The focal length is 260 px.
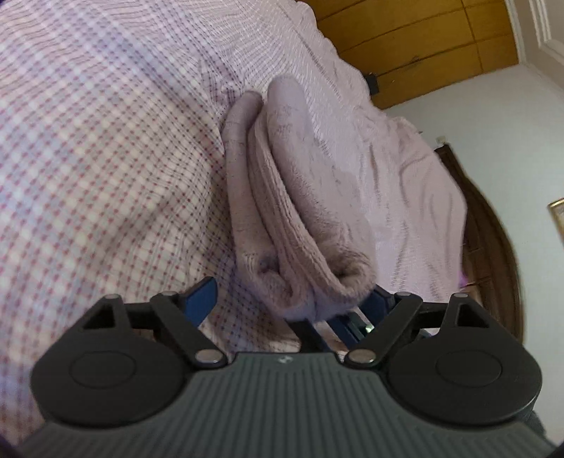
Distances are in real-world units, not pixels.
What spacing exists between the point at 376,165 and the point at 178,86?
2.382 ft

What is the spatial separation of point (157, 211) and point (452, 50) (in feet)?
10.116

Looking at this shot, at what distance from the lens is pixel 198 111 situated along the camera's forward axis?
0.615 ft

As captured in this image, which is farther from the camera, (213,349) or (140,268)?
(140,268)

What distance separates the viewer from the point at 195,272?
6.29 inches

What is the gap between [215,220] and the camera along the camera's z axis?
0.602 ft

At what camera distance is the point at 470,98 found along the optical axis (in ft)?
6.560

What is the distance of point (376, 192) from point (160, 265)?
2.200 ft

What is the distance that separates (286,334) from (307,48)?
79.1cm

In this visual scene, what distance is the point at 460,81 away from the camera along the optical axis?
7.111 ft

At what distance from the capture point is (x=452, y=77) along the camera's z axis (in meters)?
2.159

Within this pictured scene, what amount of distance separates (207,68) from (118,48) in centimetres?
9.6

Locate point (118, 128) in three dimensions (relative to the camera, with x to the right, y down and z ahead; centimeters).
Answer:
(-10.2, -5.5, 13.0)

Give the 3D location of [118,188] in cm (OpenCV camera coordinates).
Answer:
(-9.5, -1.8, 12.7)

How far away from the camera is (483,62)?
6.196 ft

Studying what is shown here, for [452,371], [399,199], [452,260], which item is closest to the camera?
[452,371]

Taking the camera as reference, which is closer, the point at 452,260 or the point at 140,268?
the point at 140,268

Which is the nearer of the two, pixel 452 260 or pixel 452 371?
pixel 452 371

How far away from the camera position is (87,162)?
111 millimetres

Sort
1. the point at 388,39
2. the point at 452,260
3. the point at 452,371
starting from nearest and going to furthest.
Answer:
the point at 452,371 < the point at 452,260 < the point at 388,39

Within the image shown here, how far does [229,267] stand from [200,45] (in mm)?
216

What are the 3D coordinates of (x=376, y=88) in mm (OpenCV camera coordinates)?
(932, -1348, 2371)

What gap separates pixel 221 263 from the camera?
0.586 feet
